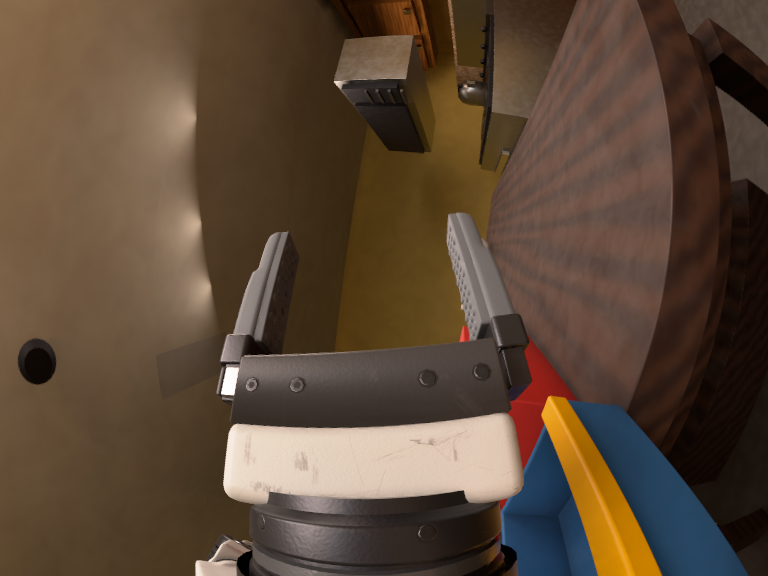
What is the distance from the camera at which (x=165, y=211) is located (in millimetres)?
1753

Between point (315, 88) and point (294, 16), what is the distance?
3.544 feet

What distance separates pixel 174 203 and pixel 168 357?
1.27m

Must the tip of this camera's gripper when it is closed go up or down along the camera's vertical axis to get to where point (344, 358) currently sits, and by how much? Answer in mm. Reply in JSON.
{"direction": "down", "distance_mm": 41}

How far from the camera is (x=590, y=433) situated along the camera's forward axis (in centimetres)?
12.3

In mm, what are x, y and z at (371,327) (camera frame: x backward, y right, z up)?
(-5596, -240, -757)

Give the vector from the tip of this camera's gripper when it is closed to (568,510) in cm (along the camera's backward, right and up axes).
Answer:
(-3.0, 15.8, -20.6)

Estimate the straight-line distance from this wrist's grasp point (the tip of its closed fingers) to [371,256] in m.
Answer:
5.35

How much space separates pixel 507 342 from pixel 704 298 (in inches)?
7.96

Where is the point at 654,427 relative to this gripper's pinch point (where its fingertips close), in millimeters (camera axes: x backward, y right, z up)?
(-11, 214, -131)

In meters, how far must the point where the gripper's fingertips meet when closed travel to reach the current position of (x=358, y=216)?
5.48

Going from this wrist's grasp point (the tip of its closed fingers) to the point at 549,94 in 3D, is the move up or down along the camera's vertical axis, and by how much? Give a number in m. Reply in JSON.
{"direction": "up", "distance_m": 0.367}

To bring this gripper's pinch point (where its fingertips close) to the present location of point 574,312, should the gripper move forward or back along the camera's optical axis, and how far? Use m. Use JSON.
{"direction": "forward", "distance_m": 0.159}

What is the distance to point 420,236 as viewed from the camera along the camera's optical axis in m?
5.17

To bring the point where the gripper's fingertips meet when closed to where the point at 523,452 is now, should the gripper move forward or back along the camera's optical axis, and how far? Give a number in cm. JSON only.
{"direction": "forward", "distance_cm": 9.9}

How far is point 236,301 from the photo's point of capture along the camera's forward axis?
280.5 centimetres

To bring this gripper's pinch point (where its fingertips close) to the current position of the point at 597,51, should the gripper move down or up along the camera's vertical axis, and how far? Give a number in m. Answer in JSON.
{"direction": "up", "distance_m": 0.261}

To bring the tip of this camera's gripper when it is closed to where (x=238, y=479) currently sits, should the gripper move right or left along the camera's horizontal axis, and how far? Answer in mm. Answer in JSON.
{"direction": "left", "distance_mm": 27}

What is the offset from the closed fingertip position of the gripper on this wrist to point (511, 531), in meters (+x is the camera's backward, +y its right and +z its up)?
(-0.032, 0.107, -0.215)

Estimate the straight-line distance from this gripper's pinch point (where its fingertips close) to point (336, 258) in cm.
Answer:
510.6
